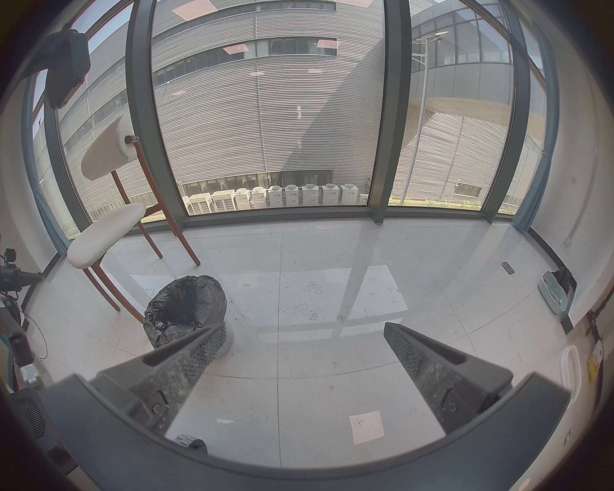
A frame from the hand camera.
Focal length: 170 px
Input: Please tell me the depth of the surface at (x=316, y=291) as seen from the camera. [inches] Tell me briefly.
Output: The camera sees the surface at (x=316, y=291) at a depth of 27.9 inches.
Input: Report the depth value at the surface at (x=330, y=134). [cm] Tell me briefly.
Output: The surface at (x=330, y=134) appears at a camera distance of 87.7 centimetres.
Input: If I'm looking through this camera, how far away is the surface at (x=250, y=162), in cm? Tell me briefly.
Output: Seen from the camera, the surface at (x=250, y=162) lies at a depth of 94.5 centimetres.
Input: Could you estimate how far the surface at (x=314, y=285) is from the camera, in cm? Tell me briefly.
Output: The surface at (x=314, y=285) is at a depth of 73.1 centimetres.
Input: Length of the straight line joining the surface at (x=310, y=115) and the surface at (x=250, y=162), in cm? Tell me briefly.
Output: The distance of the surface at (x=310, y=115) from the surface at (x=250, y=162) is about 46.1 centimetres.
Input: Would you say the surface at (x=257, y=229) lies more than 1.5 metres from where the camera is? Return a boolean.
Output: false
